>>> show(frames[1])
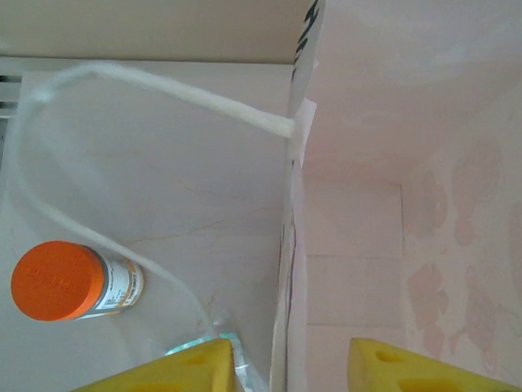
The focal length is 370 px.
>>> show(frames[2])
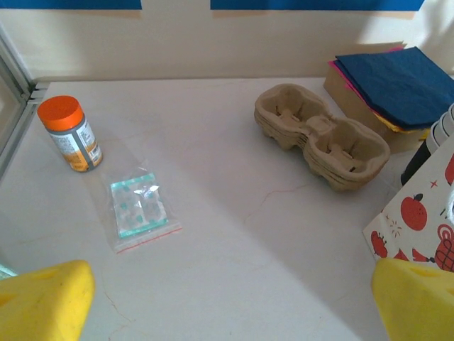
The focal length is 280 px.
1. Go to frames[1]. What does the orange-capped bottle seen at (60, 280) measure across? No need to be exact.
About 0.05 metres.
